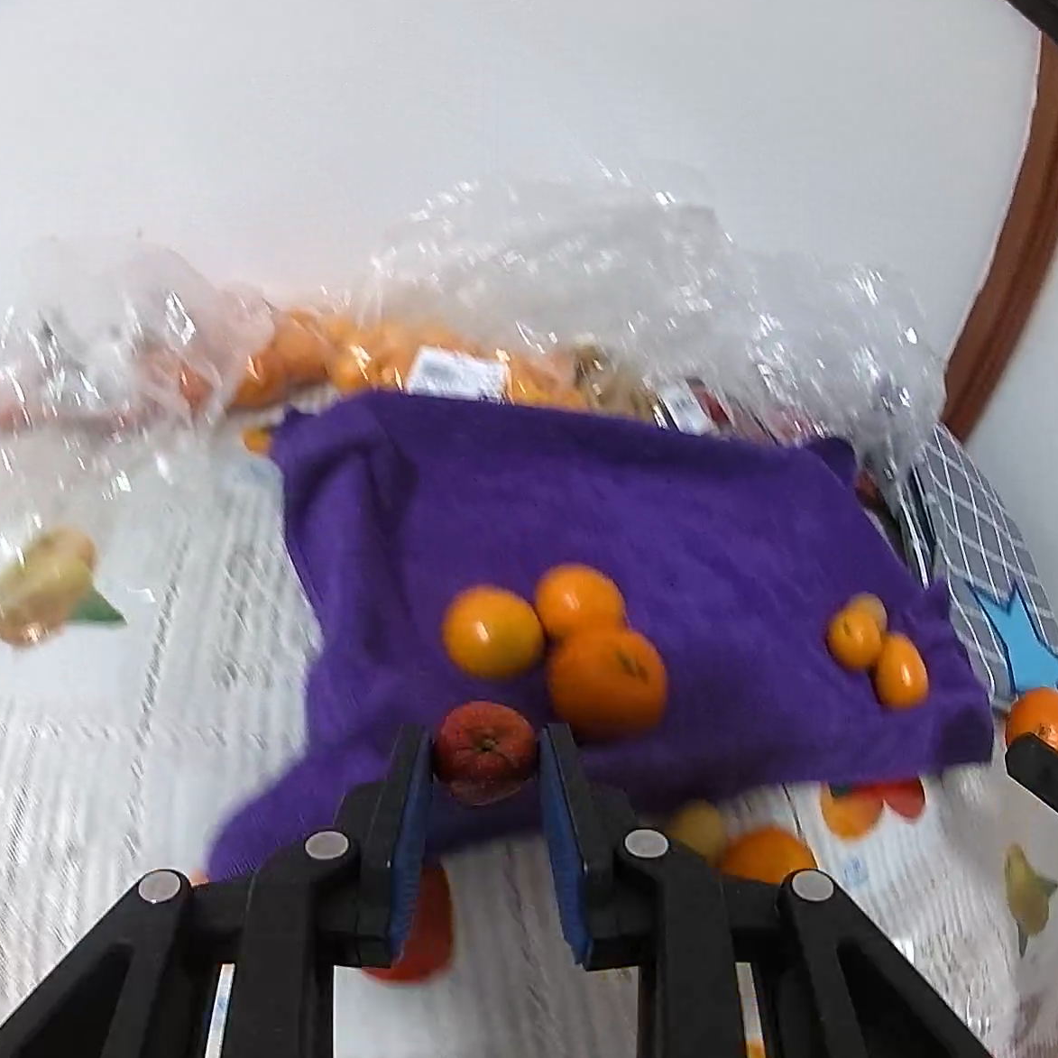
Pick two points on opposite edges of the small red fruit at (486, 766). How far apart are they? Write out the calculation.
Actual span: about 2.3 cm
Edge pixels: (486, 702), (486, 804)
Apparent span = 804 - 702 = 102 px
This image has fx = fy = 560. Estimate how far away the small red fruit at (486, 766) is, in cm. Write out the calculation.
Distance from the camera = focal length * actual span / apparent span = 560 * 2.3 / 102 = 12.6 cm
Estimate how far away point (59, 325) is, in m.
0.20
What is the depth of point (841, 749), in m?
0.18
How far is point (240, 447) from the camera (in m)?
0.28
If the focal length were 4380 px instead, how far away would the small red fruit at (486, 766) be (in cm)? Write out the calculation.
Distance from the camera = focal length * actual span / apparent span = 4380 * 2.3 / 102 = 98.8 cm
